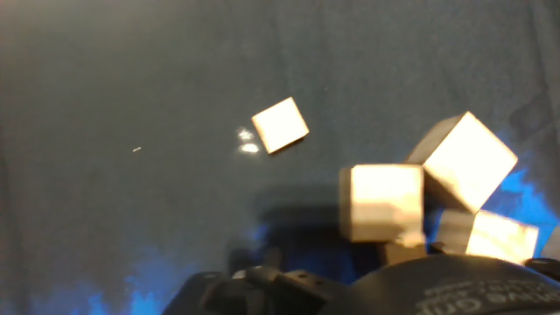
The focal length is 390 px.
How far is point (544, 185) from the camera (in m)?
0.330
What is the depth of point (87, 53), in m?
0.311
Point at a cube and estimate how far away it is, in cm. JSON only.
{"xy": [381, 188], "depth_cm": 27.3}
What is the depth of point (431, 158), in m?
0.275
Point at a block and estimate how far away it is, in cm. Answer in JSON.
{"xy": [281, 126], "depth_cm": 28.9}
